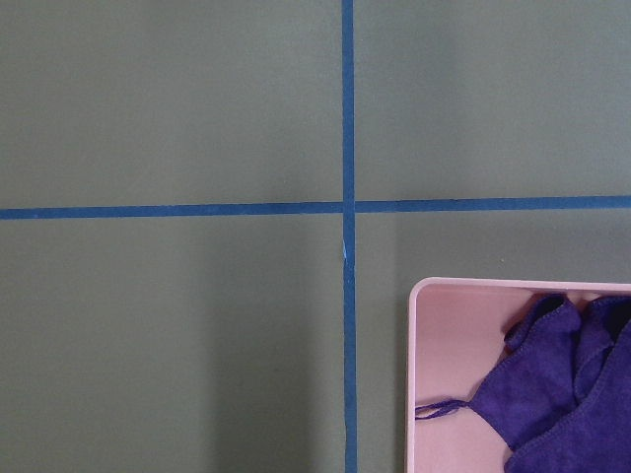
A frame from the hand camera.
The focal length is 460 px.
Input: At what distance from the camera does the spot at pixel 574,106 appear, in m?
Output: 0.383 m, roughly.
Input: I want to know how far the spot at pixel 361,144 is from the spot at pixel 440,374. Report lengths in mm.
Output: roughly 206 mm
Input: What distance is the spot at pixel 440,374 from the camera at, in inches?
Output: It's 14.8 in away.
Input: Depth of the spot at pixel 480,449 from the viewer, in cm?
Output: Looks like 36.7 cm.
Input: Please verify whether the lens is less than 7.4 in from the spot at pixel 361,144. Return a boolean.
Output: False
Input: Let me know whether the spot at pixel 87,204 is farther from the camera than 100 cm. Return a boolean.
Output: False
